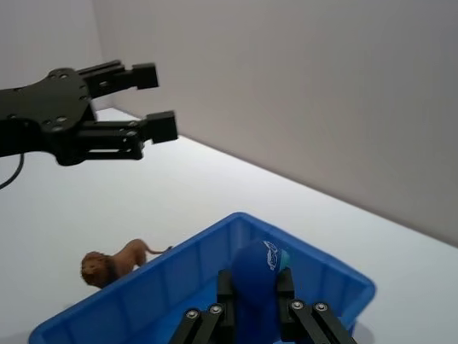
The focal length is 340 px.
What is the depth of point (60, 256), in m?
0.44
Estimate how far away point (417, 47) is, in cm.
40.5
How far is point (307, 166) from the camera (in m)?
0.59
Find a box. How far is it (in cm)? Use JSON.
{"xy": [165, 275], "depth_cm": 33.8}
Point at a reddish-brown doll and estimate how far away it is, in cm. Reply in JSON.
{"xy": [118, 260], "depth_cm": 36.0}
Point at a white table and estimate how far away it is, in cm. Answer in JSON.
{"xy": [195, 181], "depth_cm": 61.0}
